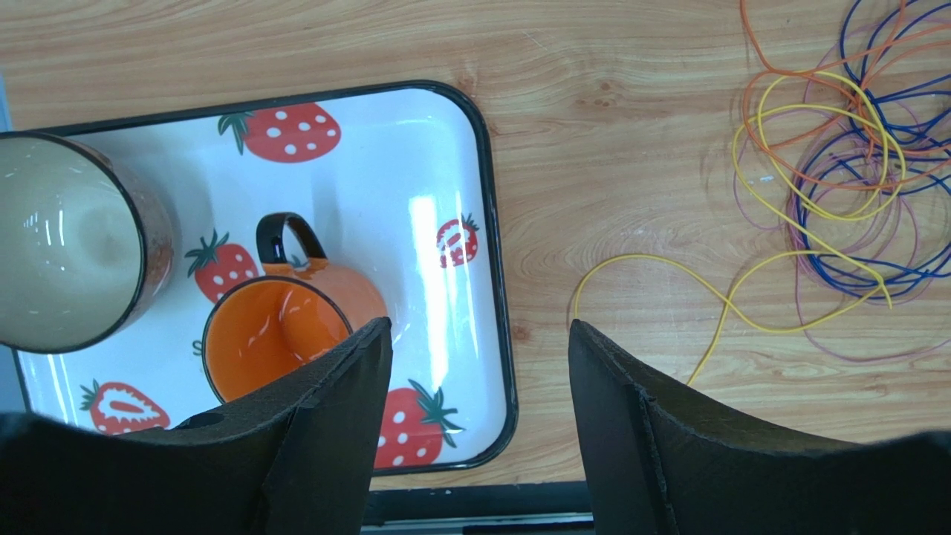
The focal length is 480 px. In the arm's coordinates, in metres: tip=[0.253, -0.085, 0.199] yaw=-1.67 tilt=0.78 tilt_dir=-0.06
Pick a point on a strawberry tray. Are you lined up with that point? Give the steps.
Strawberry tray: pixel (494, 279)
Where the gripper would land if lowered straight down: (492, 275)
Error right in the image: about 0.001 m
Error up in the image: about -0.003 m
Image right, in the arm's axes = (cos(yaw), sin(yaw)) = (cos(-1.67), sin(-1.67)) = (-0.099, -0.995)
Image up, in the arm's axes = (-sin(yaw), cos(yaw)) = (0.995, -0.099)
Move = error right * image right + error up * image up = 0.001 * (-0.099, -0.995) + (-0.003) * (0.995, -0.099) = (-0.003, -0.001) m
Target = tip + move = (0.253, -0.085) + (-0.003, -0.001) = (0.250, -0.086) m
Length of the move = sqrt((-0.003)^2 + (-0.001)^2) = 0.003 m
Lined up (within 0.02 m)? 0.003 < 0.02, so yes
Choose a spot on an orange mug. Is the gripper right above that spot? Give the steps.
Orange mug: pixel (274, 346)
Where the gripper would land if lowered straight down: (492, 275)
Error right in the image: about -0.146 m
Error up in the image: about -0.050 m
Image right, in the arm's axes = (cos(yaw), sin(yaw)) = (cos(-1.67), sin(-1.67)) = (-0.099, -0.995)
Image up, in the arm's axes = (-sin(yaw), cos(yaw)) = (0.995, -0.099)
Move = error right * image right + error up * image up = -0.146 * (-0.099, -0.995) + (-0.050) * (0.995, -0.099) = (-0.035, 0.150) m
Target = tip + move = (0.253, -0.085) + (-0.035, 0.150) = (0.218, 0.065) m
Length of the move = sqrt((-0.035)^2 + 0.150^2) = 0.154 m
Lined up (within 0.02 m)? 0.154 >= 0.02, so no
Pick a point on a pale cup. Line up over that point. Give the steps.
Pale cup: pixel (67, 246)
Where the gripper would land if lowered straight down: (492, 275)
Error right in the image: about -0.291 m
Error up in the image: about 0.015 m
Image right, in the arm's axes = (cos(yaw), sin(yaw)) = (cos(-1.67), sin(-1.67)) = (-0.099, -0.995)
Image up, in the arm's axes = (-sin(yaw), cos(yaw)) = (0.995, -0.099)
Move = error right * image right + error up * image up = -0.291 * (-0.099, -0.995) + 0.015 * (0.995, -0.099) = (0.044, 0.288) m
Target = tip + move = (0.253, -0.085) + (0.044, 0.288) = (0.297, 0.203) m
Length of the move = sqrt(0.044^2 + 0.288^2) = 0.291 m
Lined up to begin with (within 0.02 m)? 0.291 >= 0.02, so no
